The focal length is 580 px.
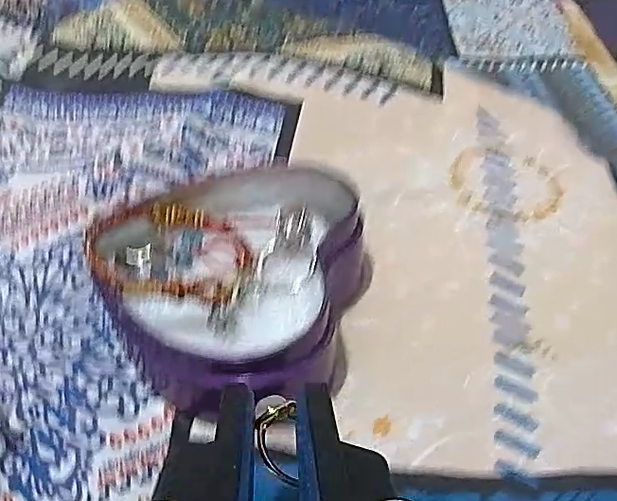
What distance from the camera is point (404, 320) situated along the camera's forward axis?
0.677 ft

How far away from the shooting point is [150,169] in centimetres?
27.1

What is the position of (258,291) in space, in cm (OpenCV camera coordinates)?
(-1.7, 1.4, 19.6)

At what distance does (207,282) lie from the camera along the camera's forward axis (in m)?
0.193

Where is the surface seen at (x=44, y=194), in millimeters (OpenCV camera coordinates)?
(-125, -27, 259)

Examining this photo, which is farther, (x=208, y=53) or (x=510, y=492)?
(x=208, y=53)

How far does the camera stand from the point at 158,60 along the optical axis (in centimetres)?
31.8

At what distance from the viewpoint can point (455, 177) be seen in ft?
0.864

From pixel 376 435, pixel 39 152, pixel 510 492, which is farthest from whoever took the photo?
pixel 39 152

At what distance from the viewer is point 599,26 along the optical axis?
1196 mm

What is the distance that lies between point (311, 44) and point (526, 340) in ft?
0.717

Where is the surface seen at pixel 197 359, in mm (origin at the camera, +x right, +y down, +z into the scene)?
(-31, 31, 161)

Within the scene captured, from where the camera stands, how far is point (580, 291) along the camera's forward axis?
210 millimetres

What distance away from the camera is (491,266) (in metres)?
0.222

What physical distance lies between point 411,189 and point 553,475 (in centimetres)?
14.4

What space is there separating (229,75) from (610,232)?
0.209 meters

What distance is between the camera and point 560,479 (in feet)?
0.494

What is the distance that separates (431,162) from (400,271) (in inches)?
2.86

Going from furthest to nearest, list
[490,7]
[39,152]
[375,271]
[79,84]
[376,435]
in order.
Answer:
[490,7], [79,84], [39,152], [375,271], [376,435]

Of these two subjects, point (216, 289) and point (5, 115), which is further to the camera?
point (5, 115)

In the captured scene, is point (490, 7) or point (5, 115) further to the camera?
point (490, 7)

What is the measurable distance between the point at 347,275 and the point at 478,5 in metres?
0.489

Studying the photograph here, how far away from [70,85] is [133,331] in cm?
20.4
